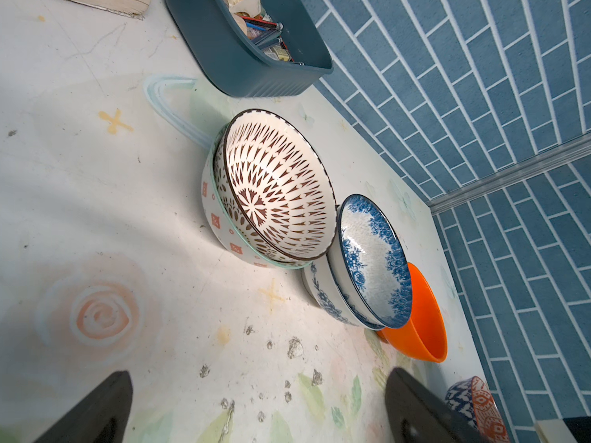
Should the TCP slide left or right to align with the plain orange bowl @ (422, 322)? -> Right, as far as I can tell.
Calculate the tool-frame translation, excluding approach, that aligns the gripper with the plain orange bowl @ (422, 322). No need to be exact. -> It's 8 inches right and 7 inches down.
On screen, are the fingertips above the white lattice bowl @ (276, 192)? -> No.
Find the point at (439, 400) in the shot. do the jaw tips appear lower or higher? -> In the shot, the jaw tips appear higher than the point at (439, 400).
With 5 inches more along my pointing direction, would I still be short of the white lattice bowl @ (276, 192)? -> yes
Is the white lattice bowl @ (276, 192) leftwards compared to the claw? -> no
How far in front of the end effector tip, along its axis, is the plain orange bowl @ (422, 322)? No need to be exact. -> Approx. 7 inches.
